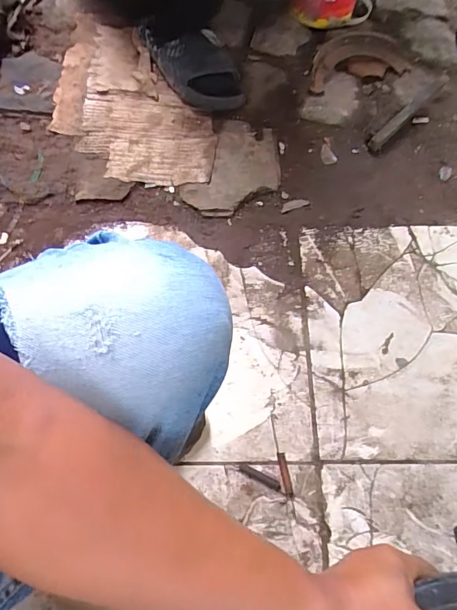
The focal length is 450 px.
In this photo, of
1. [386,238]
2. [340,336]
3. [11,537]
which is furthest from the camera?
[386,238]

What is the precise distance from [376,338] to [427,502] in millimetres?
237

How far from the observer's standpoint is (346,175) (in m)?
0.839

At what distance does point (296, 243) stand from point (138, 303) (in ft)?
1.910

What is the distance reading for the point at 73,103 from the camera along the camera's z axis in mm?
843

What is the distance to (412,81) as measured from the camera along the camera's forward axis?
90.1 cm

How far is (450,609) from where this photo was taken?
1.016ft

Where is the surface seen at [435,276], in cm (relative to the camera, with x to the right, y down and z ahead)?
(34.4, -4.7, 75.1)

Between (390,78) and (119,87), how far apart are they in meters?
0.535

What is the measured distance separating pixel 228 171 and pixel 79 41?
414 mm

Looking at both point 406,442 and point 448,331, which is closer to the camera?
point 406,442

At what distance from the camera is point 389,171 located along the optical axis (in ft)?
2.747

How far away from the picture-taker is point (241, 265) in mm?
762

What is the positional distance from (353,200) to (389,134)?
158 mm

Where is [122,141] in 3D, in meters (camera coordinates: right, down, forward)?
(-0.190, -0.292, 0.809)

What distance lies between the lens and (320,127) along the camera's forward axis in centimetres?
87.6

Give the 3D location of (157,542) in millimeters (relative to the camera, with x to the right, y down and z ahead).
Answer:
(-35, 116, 222)

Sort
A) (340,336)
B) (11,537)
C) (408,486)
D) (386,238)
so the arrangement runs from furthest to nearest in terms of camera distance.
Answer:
(386,238)
(340,336)
(408,486)
(11,537)

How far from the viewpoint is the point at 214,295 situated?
272 millimetres

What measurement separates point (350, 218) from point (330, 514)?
48.0 centimetres

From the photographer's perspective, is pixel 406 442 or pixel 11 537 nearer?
pixel 11 537

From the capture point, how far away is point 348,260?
2.506 feet
